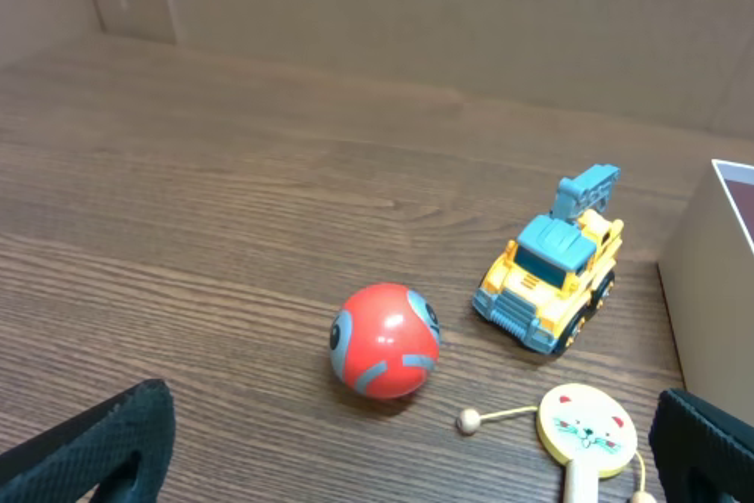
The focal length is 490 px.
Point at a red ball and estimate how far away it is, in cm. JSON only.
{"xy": [386, 321], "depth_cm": 23.9}
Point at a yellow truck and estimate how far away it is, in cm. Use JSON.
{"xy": [547, 282], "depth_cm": 28.3}
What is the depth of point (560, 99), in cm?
58.3
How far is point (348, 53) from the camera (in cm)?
59.6
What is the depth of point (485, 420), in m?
0.265
